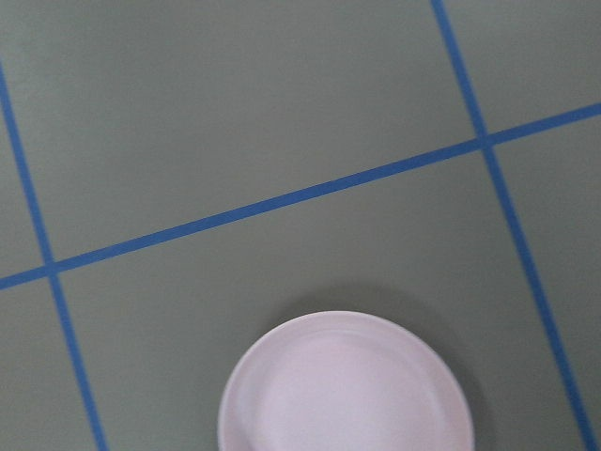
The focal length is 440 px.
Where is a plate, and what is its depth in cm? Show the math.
Pixel: (332, 381)
Opposite edges: (228, 381), (455, 381)
Apparent span = 455 − 228 = 227 px
True span ≈ 18.6 cm
Distance = focal length × true span ÷ apparent span = 440 × 18.6 ÷ 227 = 36.1 cm
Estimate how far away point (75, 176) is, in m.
0.407
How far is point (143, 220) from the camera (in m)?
0.400
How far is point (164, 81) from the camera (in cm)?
40.3
